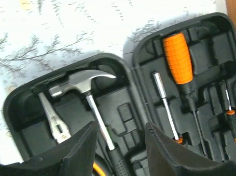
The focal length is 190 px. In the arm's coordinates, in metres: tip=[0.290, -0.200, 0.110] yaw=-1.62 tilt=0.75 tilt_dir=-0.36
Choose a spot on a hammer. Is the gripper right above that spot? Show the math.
Hammer: pixel (96, 113)
Spot straight below the gripper: (103, 107)
Offset right in the image ≈ -0.009 m
Offset up in the image ≈ -0.005 m
Image right, in the arm's axes = (cos(yaw), sin(yaw)) = (cos(-1.62), sin(-1.62)) = (-0.049, -0.999)
Image up, in the arm's axes = (-sin(yaw), cos(yaw)) = (0.999, -0.049)
Move = offset right × image right + offset up × image up = -0.009 × (-0.049, -0.999) + (-0.005) × (0.999, -0.049) = (-0.005, 0.009) m
New position = tip + move = (0.290, -0.200) + (-0.005, 0.009) = (0.285, -0.191) m
Distance to move = √((-0.005)² + 0.009²) = 0.010 m
Lined up (within 0.02 m)? 0.010 < 0.02, so yes
